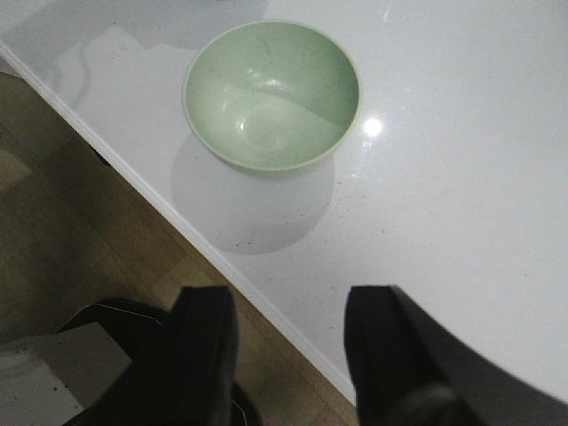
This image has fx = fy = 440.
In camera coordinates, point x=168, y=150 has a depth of 380 mm.
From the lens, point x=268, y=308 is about 333 mm away.
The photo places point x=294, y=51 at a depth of 361 mm.
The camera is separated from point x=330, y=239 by 351 mm.
